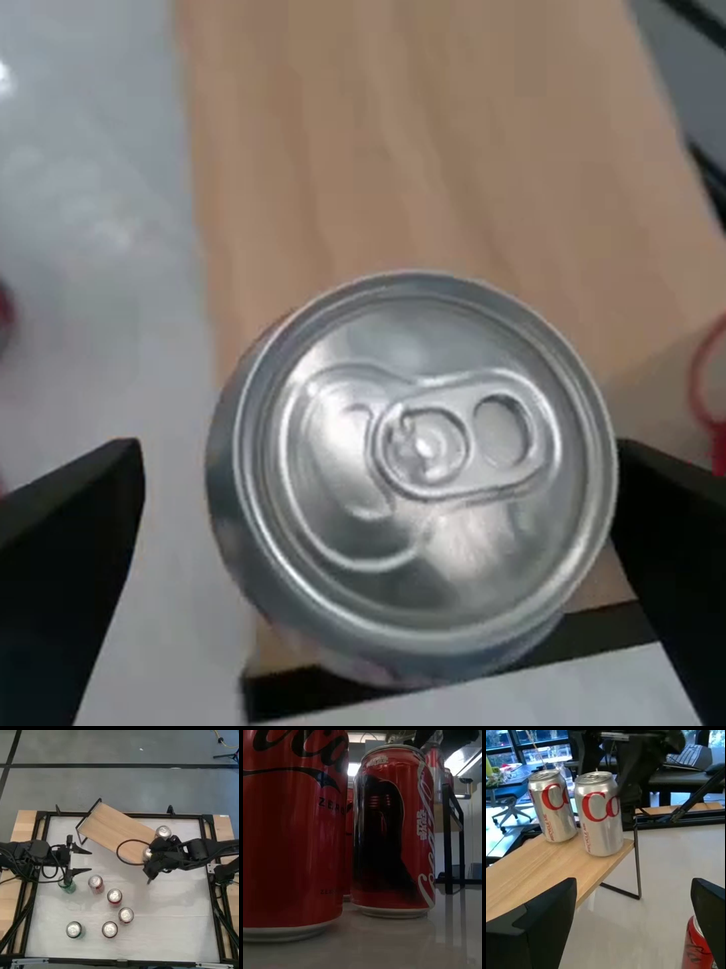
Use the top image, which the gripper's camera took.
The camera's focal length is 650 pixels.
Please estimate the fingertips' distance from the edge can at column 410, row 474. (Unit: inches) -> 0.8
